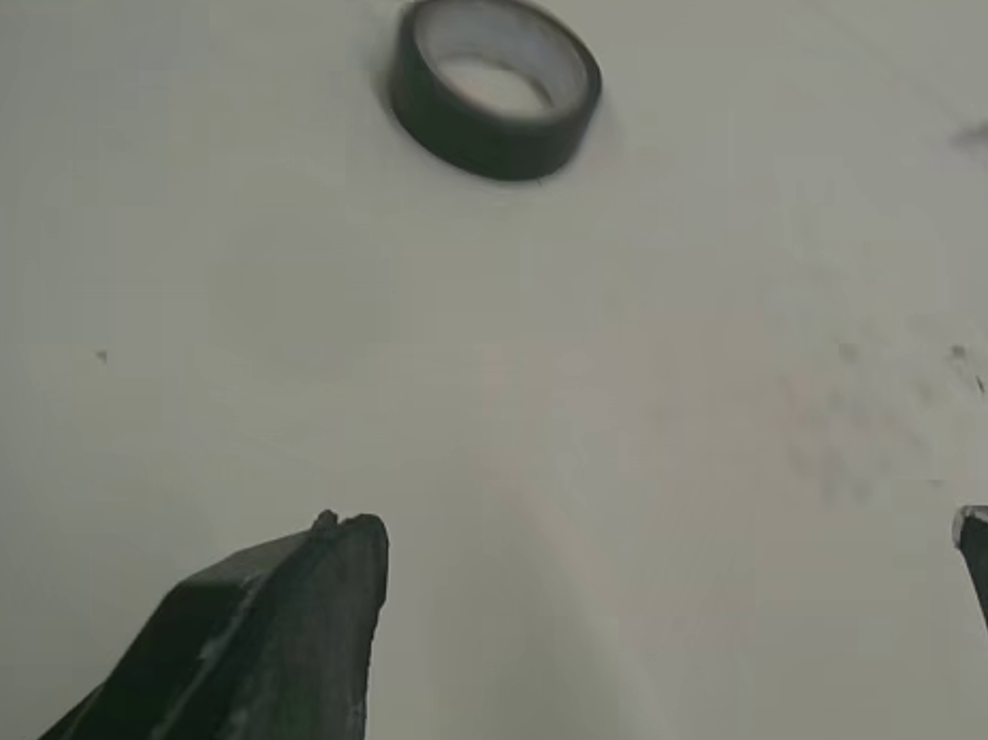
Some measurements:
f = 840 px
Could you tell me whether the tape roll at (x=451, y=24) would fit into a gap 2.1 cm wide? no
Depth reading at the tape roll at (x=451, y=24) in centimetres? 20.0
